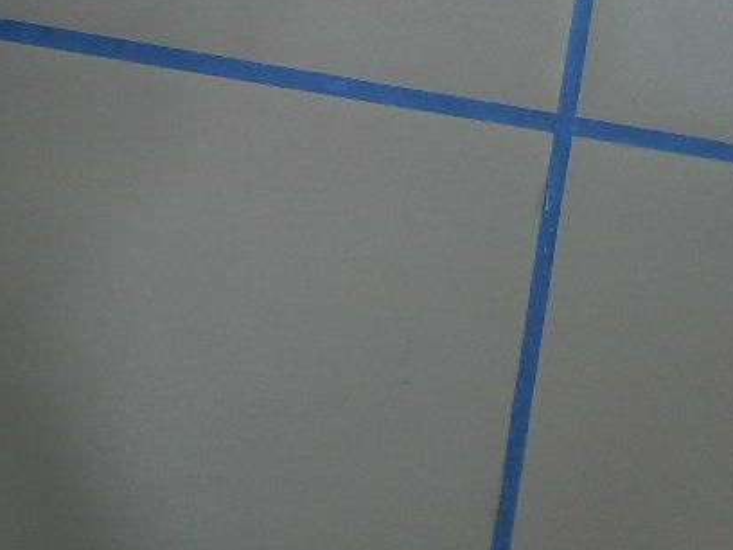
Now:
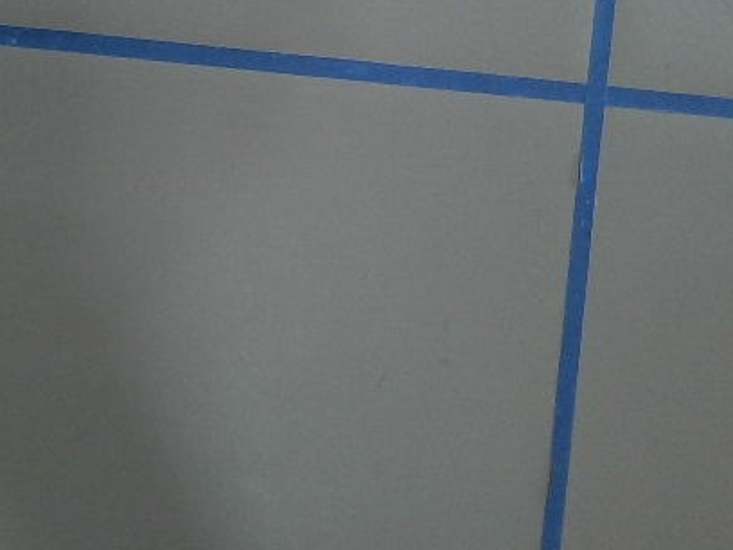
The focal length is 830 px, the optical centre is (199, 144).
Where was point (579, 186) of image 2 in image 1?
[544, 213]
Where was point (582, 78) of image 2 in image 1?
[553, 107]
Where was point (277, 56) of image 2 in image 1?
[257, 66]
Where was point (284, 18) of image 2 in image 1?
[266, 28]
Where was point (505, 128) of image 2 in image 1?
[477, 152]
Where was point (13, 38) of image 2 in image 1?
out of view
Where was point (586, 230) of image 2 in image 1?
[548, 258]
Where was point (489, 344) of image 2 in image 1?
[449, 366]
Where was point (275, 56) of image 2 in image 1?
[255, 66]
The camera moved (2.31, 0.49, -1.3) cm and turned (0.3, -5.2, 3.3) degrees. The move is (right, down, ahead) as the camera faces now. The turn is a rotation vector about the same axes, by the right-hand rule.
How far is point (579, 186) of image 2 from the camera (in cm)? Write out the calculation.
Same point in image 1: (544, 213)
Lens distortion: small
Corrected for the turn = (544, 213) rotated by (-0.3, 5.2, -3.3) degrees = (640, 197)
Parallax in x = 640 - 579 = 61 px
Pixels from centre = 640 - 199 = 441 px
Depth = (focal length * move right - pixels from centre * move ahead) / parallax = (830 * 2.31 - 441 * (-1.3)) / 61 = (1917.3 - (-573.3)) / 61 = 2490.6 / 61 = 40.8 cm
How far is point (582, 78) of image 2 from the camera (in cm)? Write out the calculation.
Same point in image 1: (553, 107)
Lens distortion: small
Corrected for the turn = (553, 107) rotated by (-0.3, 5.2, -3.3) degrees = (643, 86)
Parallax in x = 643 - 582 = 61 px
Pixels from centre = 643 - 199 = 444 px
Depth = (focal length * move right - pixels from centre * move ahead) / parallax = (830 * 2.31 - 444 * (-1.3)) / 61 = (1917.3 - (-577.2)) / 61 = 2494.5 / 61 = 40.9 cm
